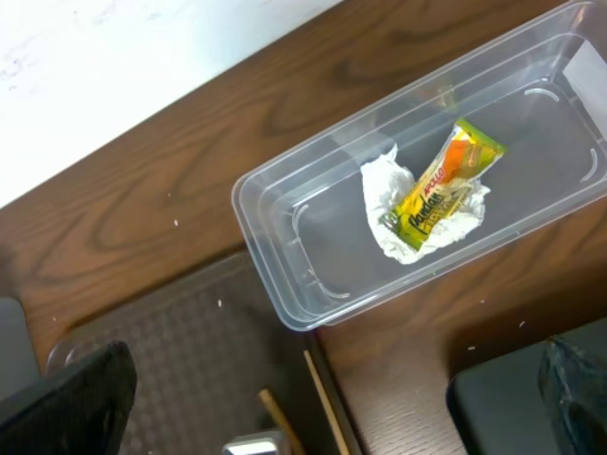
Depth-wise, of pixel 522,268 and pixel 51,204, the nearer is pixel 522,268.
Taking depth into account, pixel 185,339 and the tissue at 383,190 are 0.26 m apart.
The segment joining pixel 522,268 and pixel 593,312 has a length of 0.07 m.
